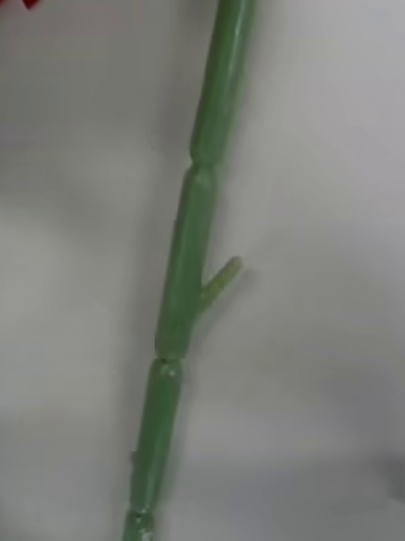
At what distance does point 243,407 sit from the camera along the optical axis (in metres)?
0.107

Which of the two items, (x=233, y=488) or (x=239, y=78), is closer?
(x=239, y=78)

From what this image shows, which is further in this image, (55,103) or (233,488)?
(233,488)

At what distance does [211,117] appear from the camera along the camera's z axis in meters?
0.086

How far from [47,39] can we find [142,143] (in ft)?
0.074

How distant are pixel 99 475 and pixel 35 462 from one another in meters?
0.013

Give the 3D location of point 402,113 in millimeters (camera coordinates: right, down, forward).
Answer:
(32, -25, 90)

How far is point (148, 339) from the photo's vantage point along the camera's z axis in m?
0.103

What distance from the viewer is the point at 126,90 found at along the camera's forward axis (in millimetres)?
89

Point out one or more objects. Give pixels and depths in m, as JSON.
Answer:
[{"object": "green stem", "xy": [194, 235], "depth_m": 0.094}]

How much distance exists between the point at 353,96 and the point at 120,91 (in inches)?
1.45

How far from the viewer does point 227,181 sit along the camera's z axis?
0.307 ft

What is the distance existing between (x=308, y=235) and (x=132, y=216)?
30 mm

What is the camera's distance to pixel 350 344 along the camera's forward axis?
0.103 meters

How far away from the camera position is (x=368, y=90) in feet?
0.290

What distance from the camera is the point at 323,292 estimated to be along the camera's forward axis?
100 millimetres

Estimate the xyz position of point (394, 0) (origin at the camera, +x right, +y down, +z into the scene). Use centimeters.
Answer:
(2.9, -4.1, 8.4)
